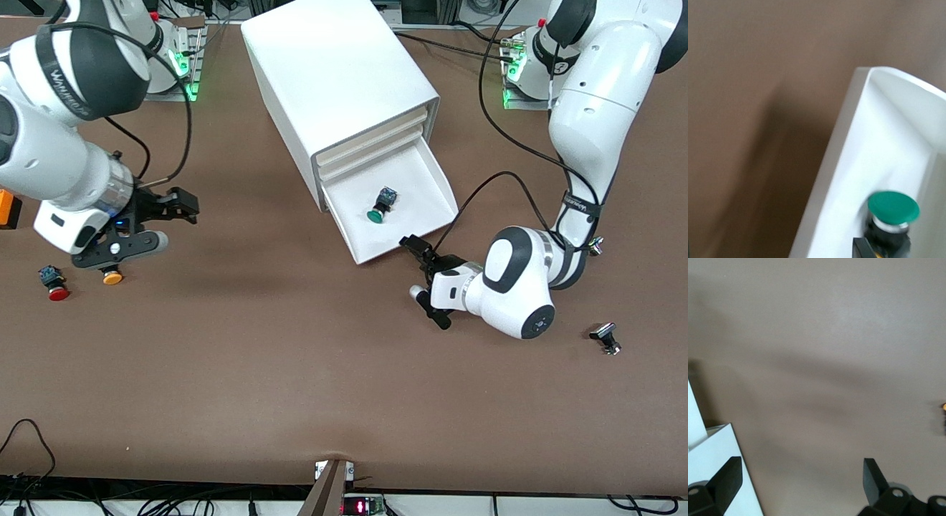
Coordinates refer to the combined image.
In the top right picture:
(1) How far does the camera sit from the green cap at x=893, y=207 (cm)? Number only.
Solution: 22.6
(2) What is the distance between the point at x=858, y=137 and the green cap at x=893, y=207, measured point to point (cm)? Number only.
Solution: 6.5
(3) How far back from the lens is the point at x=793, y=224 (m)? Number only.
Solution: 0.294
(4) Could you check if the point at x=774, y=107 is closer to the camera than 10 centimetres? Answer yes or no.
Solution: no
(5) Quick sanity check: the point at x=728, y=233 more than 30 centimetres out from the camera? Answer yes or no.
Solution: no
